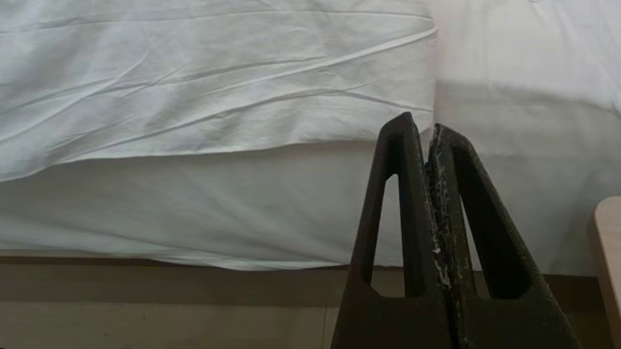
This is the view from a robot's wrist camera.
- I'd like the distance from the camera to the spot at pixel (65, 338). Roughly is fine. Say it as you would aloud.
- eight hundred ninety-four millimetres
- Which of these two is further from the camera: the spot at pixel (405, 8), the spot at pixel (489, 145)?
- the spot at pixel (489, 145)
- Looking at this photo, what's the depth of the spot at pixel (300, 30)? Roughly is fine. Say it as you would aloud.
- three hundred thirty-seven millimetres
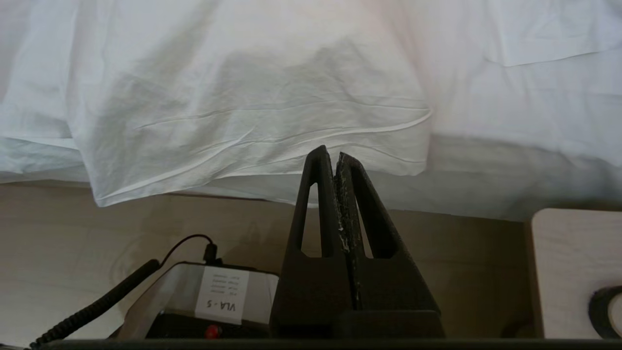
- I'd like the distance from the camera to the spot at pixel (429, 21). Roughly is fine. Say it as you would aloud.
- three hundred forty-nine millimetres
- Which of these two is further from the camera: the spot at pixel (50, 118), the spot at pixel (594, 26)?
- the spot at pixel (50, 118)
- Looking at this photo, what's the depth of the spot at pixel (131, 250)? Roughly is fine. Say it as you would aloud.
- one thousand thirty millimetres
